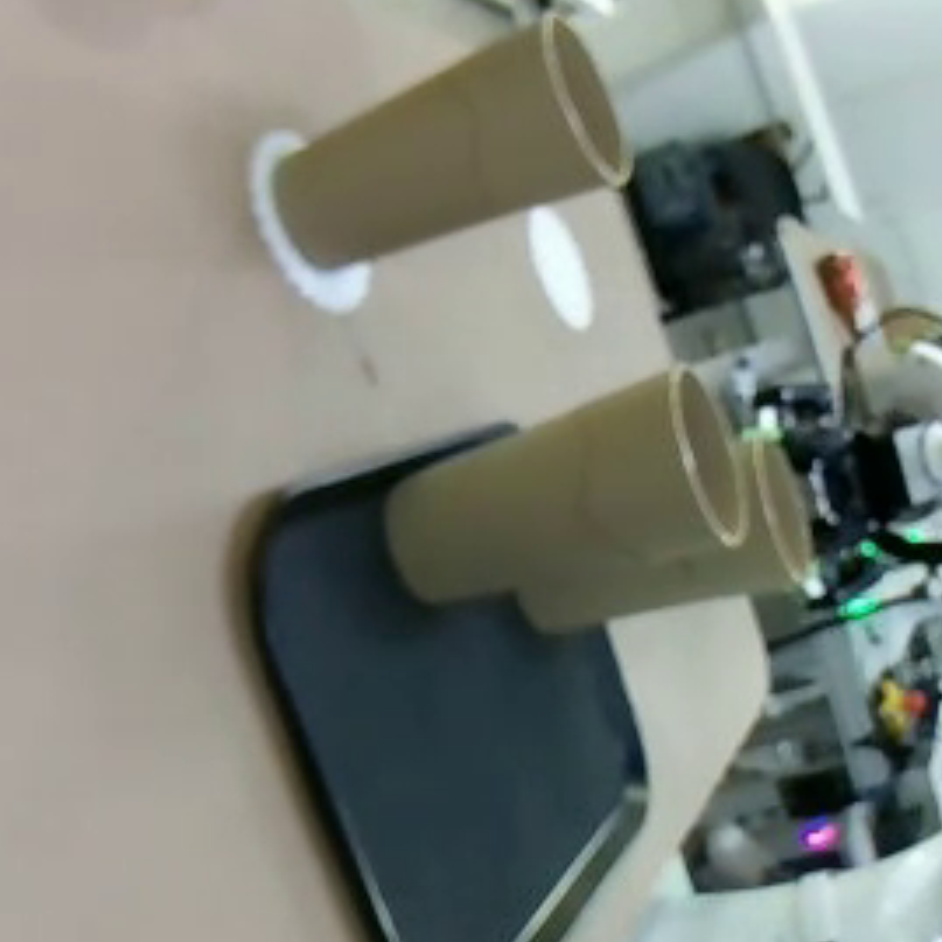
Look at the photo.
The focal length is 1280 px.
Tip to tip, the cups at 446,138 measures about 6.7 in.
